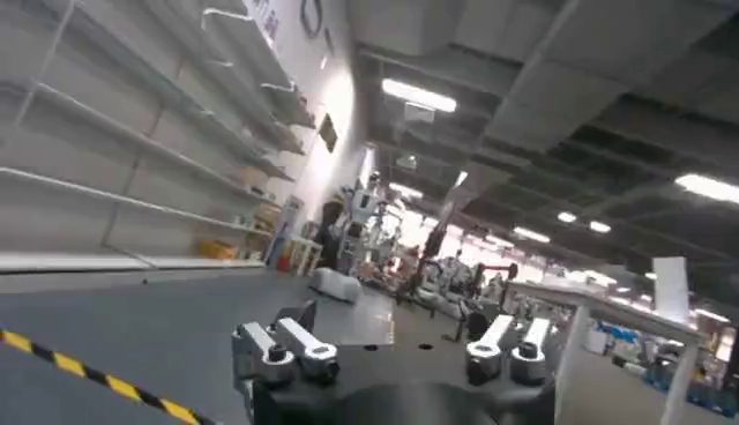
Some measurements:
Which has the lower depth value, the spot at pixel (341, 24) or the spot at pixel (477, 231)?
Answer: spot at pixel (341, 24)
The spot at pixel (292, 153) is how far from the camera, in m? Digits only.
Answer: 4.46
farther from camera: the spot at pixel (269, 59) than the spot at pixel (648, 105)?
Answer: No.
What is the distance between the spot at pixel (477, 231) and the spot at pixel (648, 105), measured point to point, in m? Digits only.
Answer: 4.15
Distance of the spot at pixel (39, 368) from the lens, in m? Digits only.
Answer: 1.01
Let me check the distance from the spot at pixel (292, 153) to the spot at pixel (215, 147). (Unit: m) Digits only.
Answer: 1.56
